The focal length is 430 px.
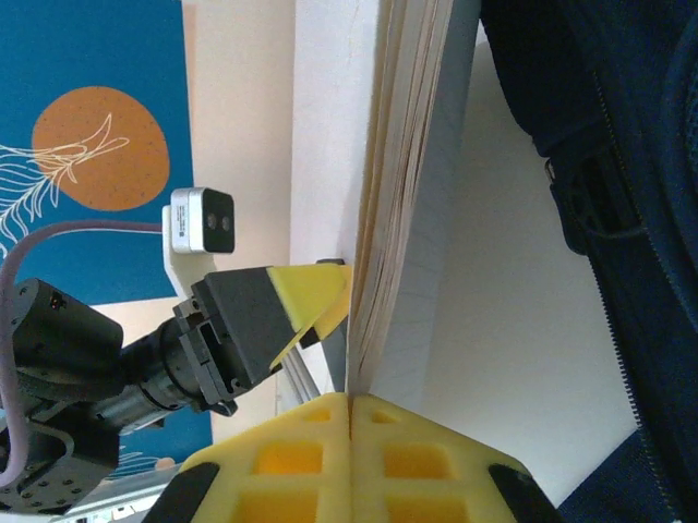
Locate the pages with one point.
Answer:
[398,197]

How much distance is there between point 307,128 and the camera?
20.58 inches

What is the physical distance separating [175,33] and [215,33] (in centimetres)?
5.0

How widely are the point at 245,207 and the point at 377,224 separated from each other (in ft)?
1.954

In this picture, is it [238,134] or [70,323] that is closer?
[70,323]

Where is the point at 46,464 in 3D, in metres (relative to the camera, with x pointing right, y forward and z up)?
(-0.185, 0.261, -0.125)

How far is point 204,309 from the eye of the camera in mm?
214

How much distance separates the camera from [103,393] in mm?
246

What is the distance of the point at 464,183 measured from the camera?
253mm

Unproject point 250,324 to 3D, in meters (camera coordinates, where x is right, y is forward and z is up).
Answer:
(-0.048, 0.213, -0.031)

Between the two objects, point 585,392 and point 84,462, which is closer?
point 585,392

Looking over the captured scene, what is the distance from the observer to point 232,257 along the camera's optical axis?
26.65 inches

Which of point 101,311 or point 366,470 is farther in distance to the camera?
point 101,311

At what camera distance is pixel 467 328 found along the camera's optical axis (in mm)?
262

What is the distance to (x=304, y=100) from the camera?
0.522m

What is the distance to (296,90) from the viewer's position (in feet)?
1.810

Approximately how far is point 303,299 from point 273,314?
17mm
